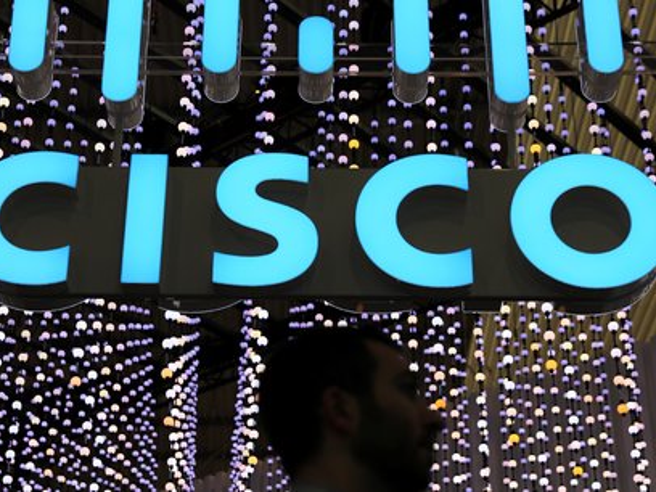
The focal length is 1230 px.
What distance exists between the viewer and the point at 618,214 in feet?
13.6

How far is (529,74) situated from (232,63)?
3.59 feet

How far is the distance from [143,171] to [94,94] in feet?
29.5

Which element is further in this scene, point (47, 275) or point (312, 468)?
point (47, 275)

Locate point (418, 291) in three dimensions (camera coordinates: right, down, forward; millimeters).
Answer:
(292, 148, 3973)

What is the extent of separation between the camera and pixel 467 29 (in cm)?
1029

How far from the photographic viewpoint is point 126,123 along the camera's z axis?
4.47 metres

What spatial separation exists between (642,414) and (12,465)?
8900 millimetres

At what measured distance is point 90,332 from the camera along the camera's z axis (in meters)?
14.5

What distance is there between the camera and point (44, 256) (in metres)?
3.97

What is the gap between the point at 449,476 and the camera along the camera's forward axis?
1514 cm

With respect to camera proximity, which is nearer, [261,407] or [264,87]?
[261,407]

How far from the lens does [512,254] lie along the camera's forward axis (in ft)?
12.9

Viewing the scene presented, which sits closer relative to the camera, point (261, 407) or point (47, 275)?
point (261, 407)

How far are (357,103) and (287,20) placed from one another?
3.31 ft

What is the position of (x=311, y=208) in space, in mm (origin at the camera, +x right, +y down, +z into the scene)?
(-56, -126, 4113)

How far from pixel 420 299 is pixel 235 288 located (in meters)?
0.60

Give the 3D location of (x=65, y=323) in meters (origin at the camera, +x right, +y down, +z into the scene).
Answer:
(-3.11, 0.92, 14.58)

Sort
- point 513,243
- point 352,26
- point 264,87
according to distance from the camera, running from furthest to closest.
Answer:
1. point 264,87
2. point 352,26
3. point 513,243

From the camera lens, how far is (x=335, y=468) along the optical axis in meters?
1.60

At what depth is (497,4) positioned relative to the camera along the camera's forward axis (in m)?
4.63

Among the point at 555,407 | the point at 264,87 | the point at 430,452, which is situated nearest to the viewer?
the point at 430,452

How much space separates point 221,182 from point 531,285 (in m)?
1.05
